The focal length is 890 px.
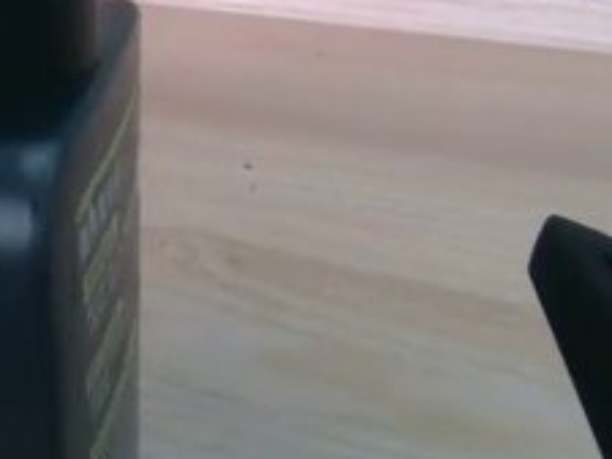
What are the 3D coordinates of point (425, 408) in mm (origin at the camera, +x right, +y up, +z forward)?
(26, -42, 216)

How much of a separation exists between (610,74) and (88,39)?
34.8 centimetres

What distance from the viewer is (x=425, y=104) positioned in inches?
14.70

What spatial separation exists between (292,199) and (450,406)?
0.105 meters

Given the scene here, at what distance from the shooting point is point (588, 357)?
0.383 ft

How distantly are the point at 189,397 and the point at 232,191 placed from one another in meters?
0.106

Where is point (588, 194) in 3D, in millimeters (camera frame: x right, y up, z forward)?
(90, 11, 320)

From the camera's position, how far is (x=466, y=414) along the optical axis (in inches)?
8.47

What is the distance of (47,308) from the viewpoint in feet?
0.278

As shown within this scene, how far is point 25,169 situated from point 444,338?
6.89 inches

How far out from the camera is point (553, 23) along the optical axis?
0.427 meters

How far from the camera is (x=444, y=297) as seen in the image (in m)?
0.259

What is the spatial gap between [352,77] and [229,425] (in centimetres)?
22.2

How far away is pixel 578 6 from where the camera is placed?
1.379 ft

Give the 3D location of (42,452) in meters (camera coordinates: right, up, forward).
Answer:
(-0.029, -0.025, 0.093)

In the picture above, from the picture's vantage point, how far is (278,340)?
234 mm

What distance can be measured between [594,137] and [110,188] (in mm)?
286

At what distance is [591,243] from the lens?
12.3 cm
